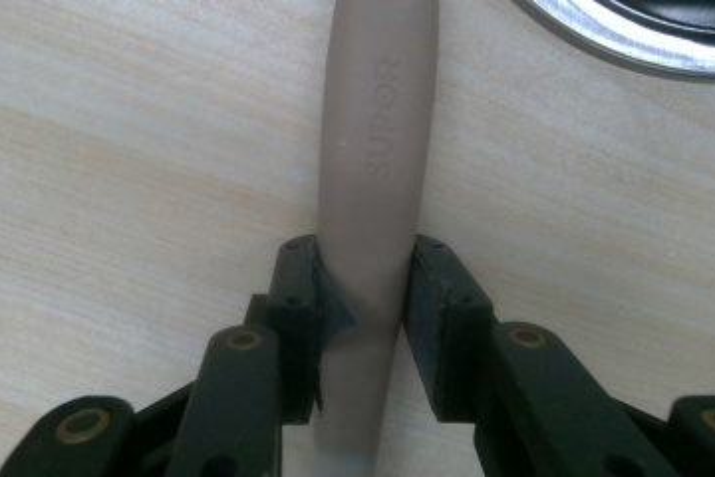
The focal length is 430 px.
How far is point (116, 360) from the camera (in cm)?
13.6
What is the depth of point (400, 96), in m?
0.080
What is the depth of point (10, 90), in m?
0.118
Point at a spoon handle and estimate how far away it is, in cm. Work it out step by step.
Pixel: (372, 179)
Endpoints: (316, 234), (413, 240)
Apparent span = sqrt((413 - 316)^2 + (240 - 234)^2) = 97 px
Real span: about 2.0 cm
Depth = focal length * real span / apparent span = 430 * 2.0 / 97 = 8.9 cm
